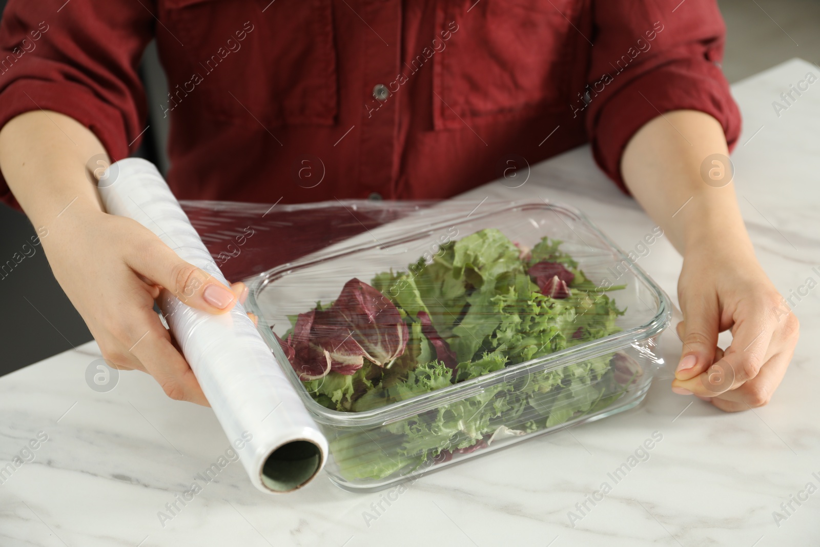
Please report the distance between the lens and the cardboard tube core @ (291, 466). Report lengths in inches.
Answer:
17.8 inches.
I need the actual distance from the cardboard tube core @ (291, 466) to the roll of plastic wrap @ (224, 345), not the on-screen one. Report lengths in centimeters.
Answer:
6.7 centimeters.
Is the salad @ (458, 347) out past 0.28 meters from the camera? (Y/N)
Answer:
Y.
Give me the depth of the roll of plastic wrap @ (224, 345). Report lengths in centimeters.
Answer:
45.3 centimeters.
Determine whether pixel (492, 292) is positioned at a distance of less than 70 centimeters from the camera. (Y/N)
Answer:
Y.
